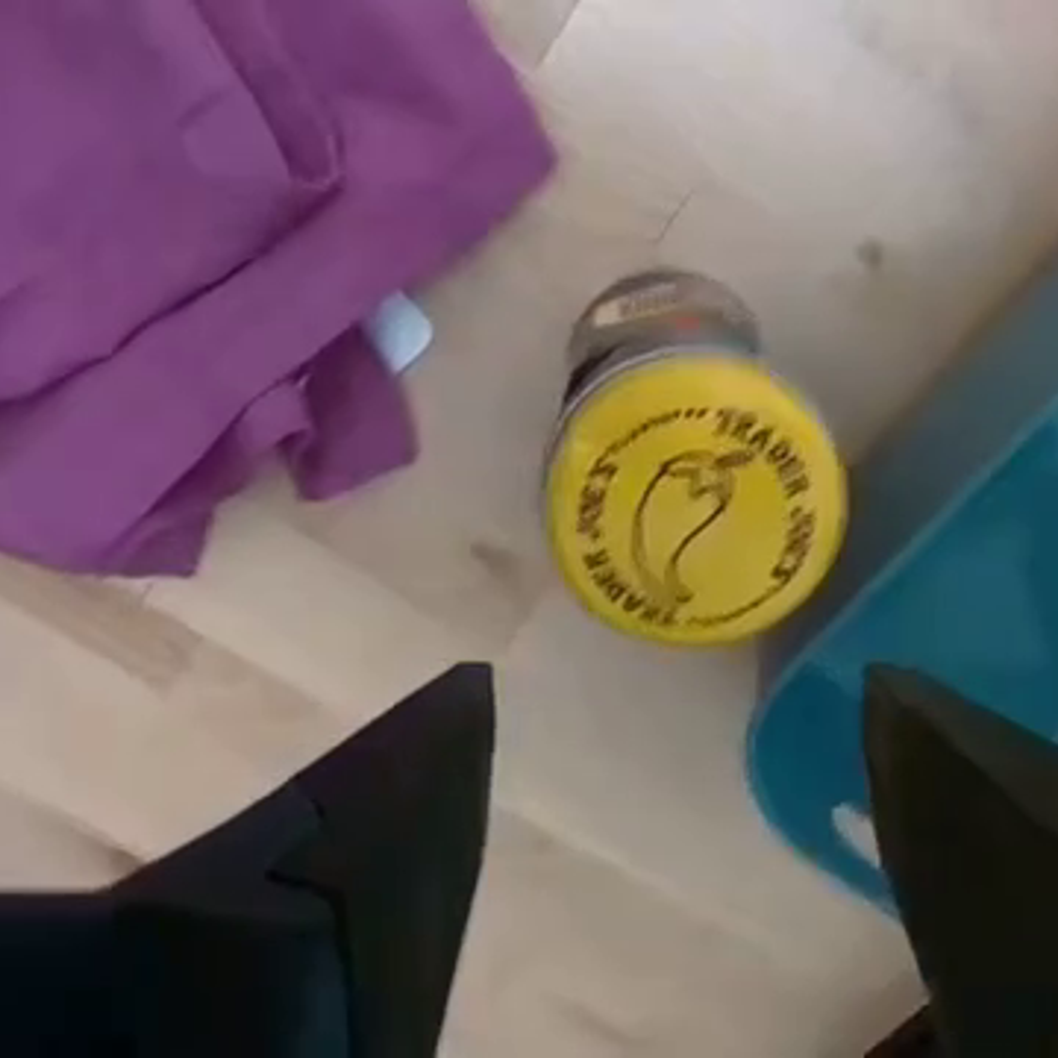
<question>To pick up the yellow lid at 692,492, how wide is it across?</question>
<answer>approximately 4.8cm</answer>
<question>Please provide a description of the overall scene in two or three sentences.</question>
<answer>The photograph looks down on a pale wooden surface, with the dark jaws of a gripper visible at the lower left and lower right. A container with a yellow top bearing the words "Trader Joe's" stands near the centre. A purple cloth lies at the upper left, and part of a blue object with a rounded corner is visible at the right.</answer>
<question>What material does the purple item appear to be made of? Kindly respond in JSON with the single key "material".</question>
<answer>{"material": "fabric"}</answer>
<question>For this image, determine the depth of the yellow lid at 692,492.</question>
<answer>approximately 15.0cm</answer>
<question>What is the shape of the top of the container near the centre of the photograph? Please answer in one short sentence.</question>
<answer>The top of the container is round.</answer>
